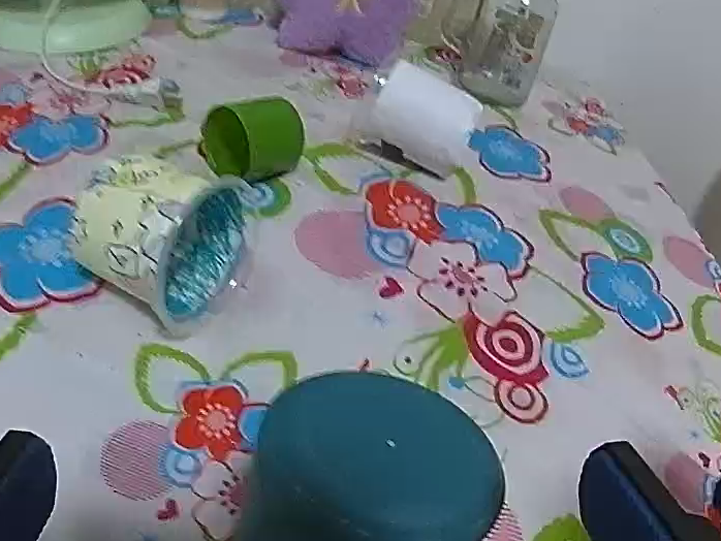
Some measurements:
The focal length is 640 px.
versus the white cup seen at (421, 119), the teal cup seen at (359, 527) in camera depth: closer
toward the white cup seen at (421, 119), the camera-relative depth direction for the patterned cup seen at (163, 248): farther
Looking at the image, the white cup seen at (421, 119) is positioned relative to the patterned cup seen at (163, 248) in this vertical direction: up.
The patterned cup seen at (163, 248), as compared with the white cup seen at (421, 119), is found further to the left in the image.
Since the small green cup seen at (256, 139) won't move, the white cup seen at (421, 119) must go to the left in the image to meet it.
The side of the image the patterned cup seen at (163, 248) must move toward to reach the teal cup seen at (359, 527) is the right.
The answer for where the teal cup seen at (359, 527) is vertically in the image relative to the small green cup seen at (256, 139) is down.
